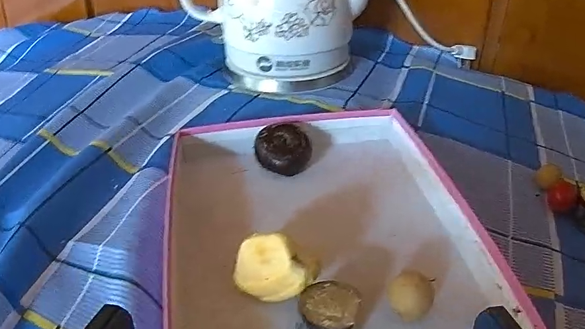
1. If you set the small tan round fruit seen at 410,292 next to the dark fruit seen at 281,149 on a table, which would be smaller?
A) the dark fruit
B) the small tan round fruit
B)
2. The blue checked cloth seen at 9,179 stays put; if you carried the small tan round fruit seen at 410,292 there, would you move it right or left across the image?
A) left
B) right
A)
3. which direction does the small tan round fruit seen at 410,292 need to be dragged to reach the white electric kettle seen at 289,8, right or left?
A) left
B) right
A)
4. Getting the dark fruit seen at 281,149 to the small tan round fruit seen at 410,292 means moving it which way on screen, right or left?
A) right
B) left
A)
5. When the white electric kettle seen at 289,8 is moved to the dark fruit seen at 281,149, is the motion up or down in the image?
A) down
B) up
A)
6. If the robot picked up the blue checked cloth seen at 9,179, which way would it have to carry it in the image to reach the white electric kettle seen at 289,8, down or up?
A) up
B) down
A)
